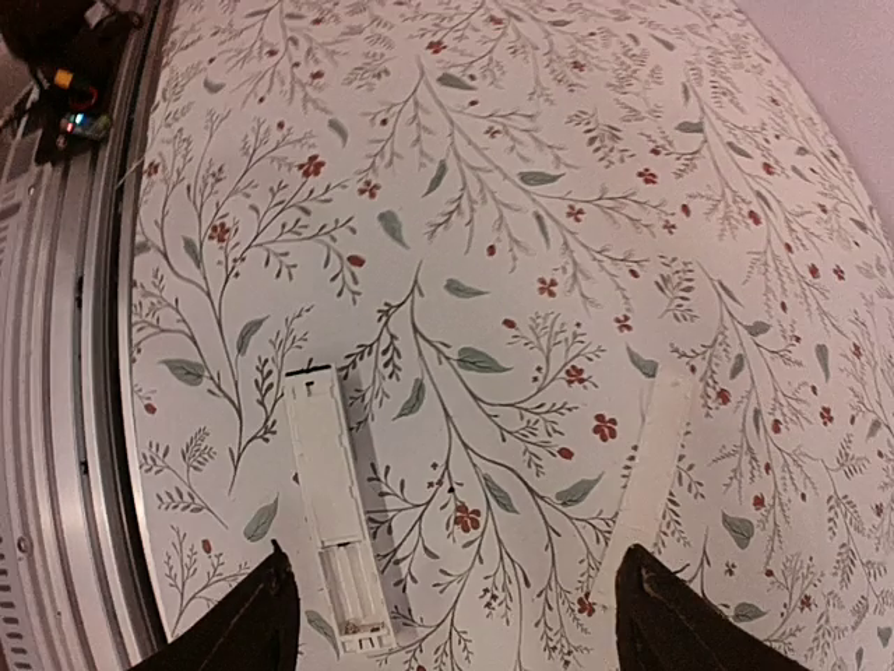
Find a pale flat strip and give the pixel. (657,463)
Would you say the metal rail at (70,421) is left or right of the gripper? Left
